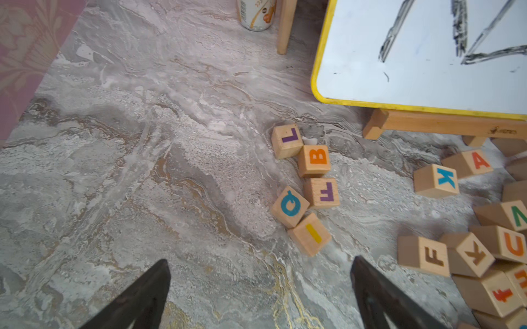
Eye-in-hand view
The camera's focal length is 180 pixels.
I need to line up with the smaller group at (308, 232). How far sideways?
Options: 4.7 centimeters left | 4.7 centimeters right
4.7 centimeters right

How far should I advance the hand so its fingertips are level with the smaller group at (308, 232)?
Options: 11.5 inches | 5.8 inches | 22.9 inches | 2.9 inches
2.9 inches

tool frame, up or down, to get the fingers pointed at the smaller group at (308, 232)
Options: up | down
down

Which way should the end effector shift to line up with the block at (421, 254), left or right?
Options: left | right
right

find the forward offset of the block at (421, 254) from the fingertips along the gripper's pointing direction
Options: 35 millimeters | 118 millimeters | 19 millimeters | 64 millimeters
64 millimeters

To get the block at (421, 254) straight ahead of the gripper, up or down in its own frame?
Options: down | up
down

